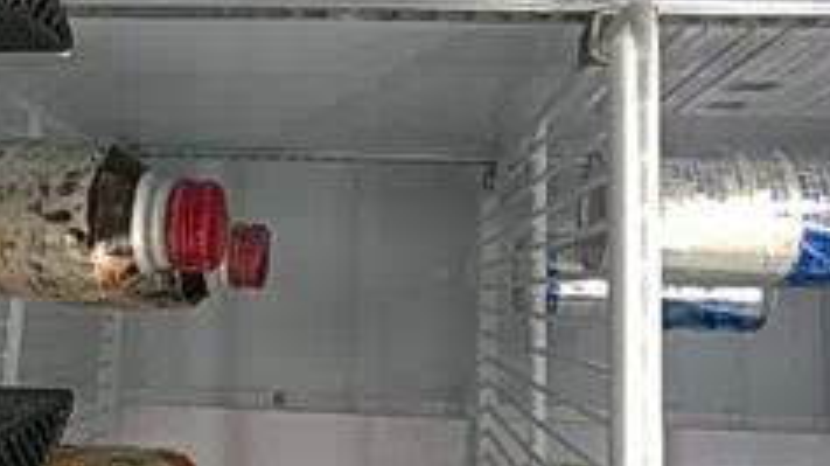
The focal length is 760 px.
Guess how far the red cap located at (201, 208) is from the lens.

30.4 cm

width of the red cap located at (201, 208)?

2.2 cm

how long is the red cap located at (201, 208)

3.7 cm

